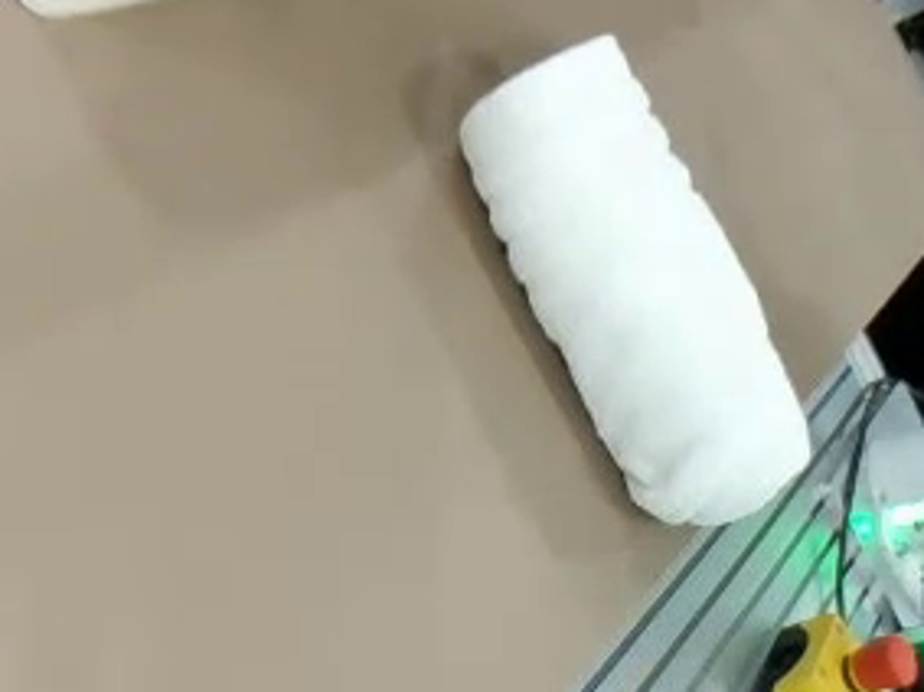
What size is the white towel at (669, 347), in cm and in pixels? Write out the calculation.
Real size ≈ 21.0 cm
Edge pixels: (523, 73), (756, 511)
Size in pixels = √((756 - 523)² + (511 - 73)²) = 496 px
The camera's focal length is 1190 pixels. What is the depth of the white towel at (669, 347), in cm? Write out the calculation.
Distance = focal length · real size / size in pixels = 1190 · 21.0 / 496 = 50.4 cm
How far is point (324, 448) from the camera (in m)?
0.406
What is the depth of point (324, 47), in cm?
46.2
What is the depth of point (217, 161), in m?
0.402
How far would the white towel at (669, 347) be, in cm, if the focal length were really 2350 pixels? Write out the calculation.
Distance = focal length · real size / size in pixels = 2350 · 21.0 / 496 = 99.5 cm
